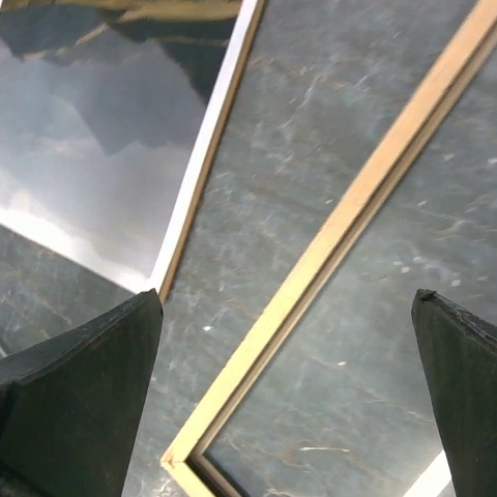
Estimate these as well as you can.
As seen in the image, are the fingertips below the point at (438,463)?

No.

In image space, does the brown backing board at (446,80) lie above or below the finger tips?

The brown backing board at (446,80) appears above the finger tips in the photo.

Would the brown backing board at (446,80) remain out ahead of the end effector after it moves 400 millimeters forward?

No.

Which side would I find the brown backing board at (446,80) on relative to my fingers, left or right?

The brown backing board at (446,80)? right.

